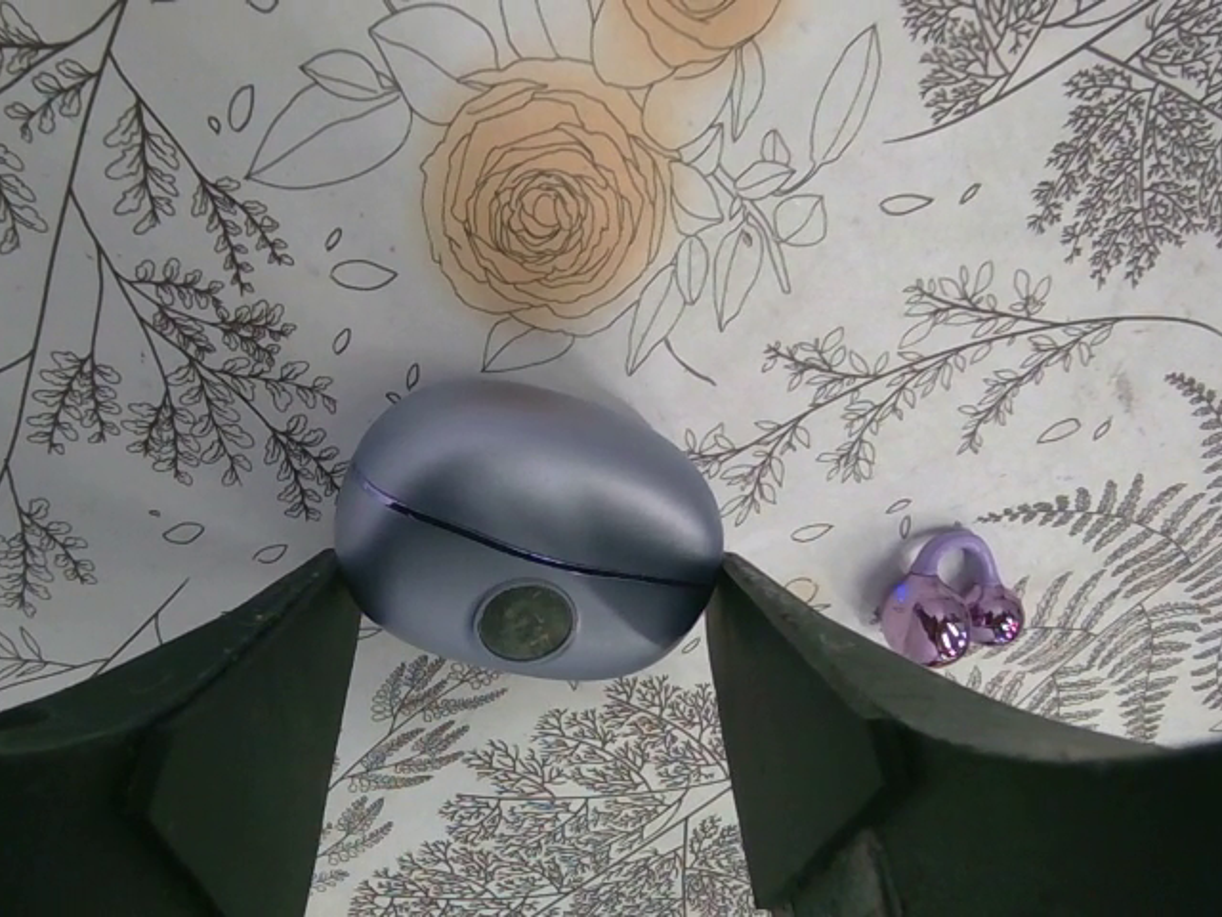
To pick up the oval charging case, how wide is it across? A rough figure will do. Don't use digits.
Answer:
sixty millimetres
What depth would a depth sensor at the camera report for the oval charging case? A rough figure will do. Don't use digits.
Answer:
one hundred twenty-one millimetres
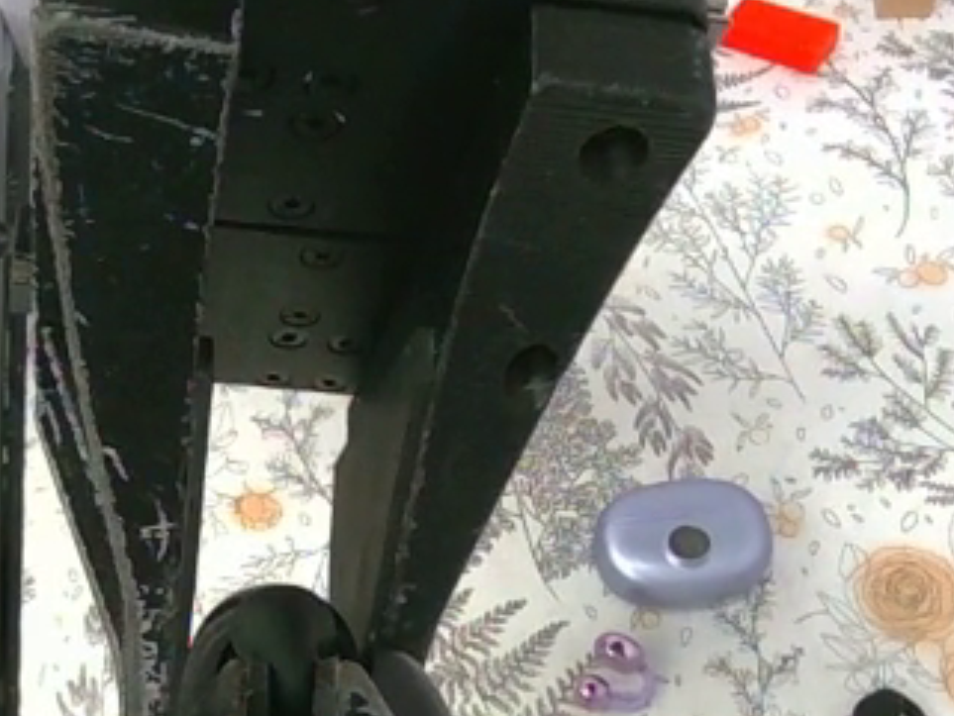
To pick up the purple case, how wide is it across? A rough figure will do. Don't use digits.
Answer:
sixty-four millimetres
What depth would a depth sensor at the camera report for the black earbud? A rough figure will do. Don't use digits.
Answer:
four hundred thirty-eight millimetres
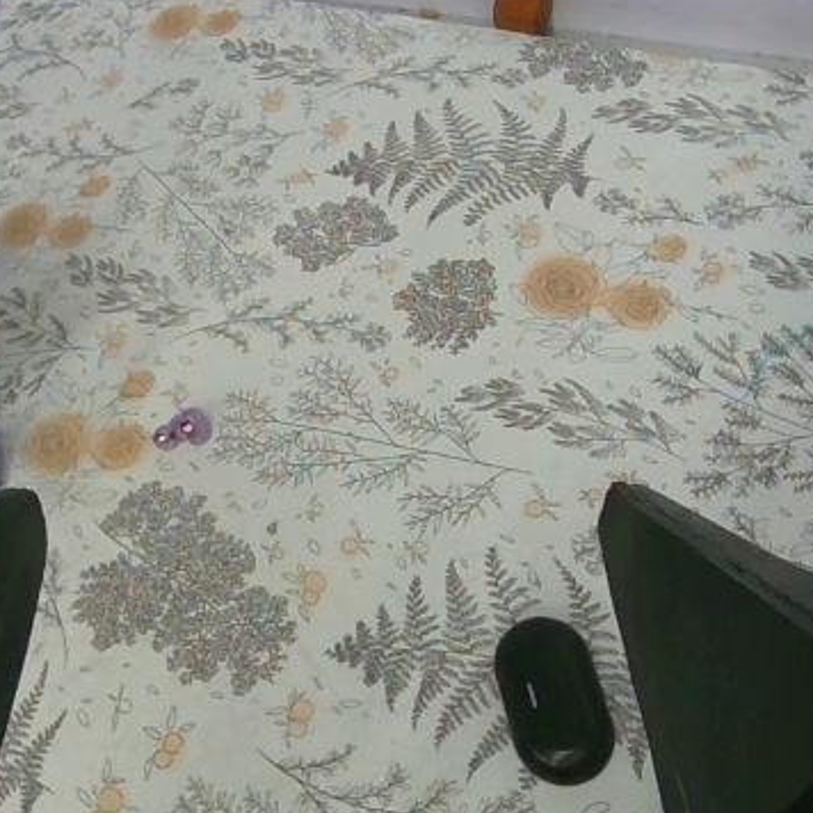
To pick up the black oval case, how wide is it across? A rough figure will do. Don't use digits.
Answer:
thirty-eight millimetres
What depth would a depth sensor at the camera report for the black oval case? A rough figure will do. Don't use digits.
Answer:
three hundred ninety-six millimetres
